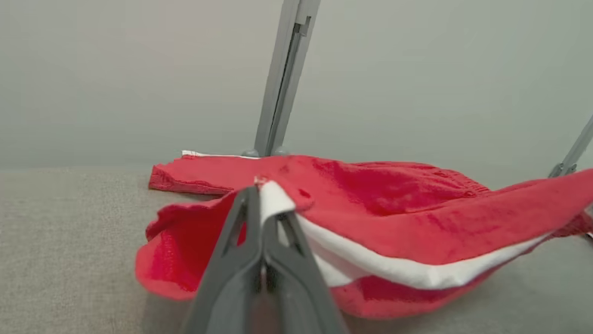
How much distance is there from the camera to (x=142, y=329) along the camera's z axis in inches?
8.06

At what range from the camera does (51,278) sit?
0.717ft

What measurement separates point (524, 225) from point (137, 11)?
1.692 ft

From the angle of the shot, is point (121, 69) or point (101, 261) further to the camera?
point (121, 69)

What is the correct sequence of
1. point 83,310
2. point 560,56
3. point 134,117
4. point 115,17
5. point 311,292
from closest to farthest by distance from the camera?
point 311,292, point 83,310, point 115,17, point 134,117, point 560,56

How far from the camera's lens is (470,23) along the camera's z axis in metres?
0.753

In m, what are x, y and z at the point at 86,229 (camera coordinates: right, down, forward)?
(-0.153, 0.046, 0.262)

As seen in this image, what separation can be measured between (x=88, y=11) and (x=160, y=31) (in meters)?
0.099

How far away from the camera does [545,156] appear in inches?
42.41

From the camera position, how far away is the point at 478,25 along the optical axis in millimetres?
762

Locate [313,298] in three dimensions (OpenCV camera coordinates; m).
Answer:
(0.003, 0.024, 0.070)

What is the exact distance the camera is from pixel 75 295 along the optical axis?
212 mm

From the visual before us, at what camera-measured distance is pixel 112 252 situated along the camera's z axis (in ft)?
0.814

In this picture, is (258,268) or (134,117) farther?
(134,117)

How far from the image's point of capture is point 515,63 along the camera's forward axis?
0.852m

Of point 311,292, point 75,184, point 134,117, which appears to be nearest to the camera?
point 311,292

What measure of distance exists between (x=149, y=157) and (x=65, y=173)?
298 millimetres

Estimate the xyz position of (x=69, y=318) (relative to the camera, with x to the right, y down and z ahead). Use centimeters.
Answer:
(-12.5, 8.4, 19.9)

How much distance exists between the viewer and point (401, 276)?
17.8cm

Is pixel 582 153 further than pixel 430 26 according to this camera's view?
Yes

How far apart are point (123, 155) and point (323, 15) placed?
16.28 inches

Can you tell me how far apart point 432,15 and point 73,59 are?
0.627 meters

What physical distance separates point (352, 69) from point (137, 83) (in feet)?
1.279
